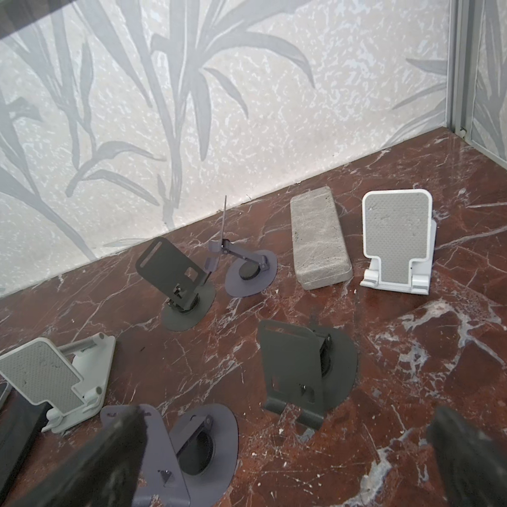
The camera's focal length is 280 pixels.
[request] Verify: TCP axis passes within 5cm of the dark grey stand near [309, 358].
[reply] No
[request] The white stand near [36, 368] right of the gripper?
[reply] No
[request] What is the depth gap between the gripper fingertips and the dark grey stand near [309, 358], along the approach direction only in cm? No need to be exact.
[reply] 11
[request] How far ahead of your fingertips is the white stand near [36, 368], counting only the way the gripper faces in cm? No need to be exact.
[reply] 17
